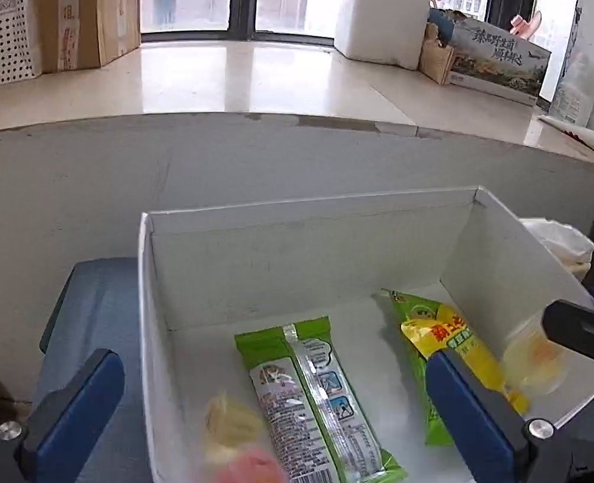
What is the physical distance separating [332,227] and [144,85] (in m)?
0.325

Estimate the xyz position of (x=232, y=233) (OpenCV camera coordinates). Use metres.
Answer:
(-0.044, -0.005, 0.245)

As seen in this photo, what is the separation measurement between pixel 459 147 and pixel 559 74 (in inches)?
22.52

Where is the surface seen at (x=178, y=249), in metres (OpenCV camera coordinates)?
(-0.080, 0.006, 0.239)

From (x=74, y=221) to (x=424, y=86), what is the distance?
595 millimetres

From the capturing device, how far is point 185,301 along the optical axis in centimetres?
26.9

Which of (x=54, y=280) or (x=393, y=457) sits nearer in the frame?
(x=393, y=457)

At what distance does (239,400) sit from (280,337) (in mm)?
60

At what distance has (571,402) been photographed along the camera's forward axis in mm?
208

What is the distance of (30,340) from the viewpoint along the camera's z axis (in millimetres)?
495

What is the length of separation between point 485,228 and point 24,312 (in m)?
0.633

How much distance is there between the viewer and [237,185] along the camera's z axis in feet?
1.296

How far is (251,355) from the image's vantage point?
26.6 centimetres

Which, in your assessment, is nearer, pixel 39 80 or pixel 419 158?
pixel 419 158

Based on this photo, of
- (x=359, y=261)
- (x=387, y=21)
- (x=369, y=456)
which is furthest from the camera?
(x=387, y=21)

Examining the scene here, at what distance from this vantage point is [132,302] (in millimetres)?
307

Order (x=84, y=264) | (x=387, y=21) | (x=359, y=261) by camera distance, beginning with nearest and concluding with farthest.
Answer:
(x=359, y=261) < (x=84, y=264) < (x=387, y=21)

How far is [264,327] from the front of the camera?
29.9 cm

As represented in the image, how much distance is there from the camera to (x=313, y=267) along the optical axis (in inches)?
11.39

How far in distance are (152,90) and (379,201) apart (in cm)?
30.8

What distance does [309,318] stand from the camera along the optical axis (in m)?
0.314

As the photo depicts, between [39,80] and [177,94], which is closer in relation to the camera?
[177,94]

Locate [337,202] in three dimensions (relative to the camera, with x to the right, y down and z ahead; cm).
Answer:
(2.9, -2.8, 25.9)
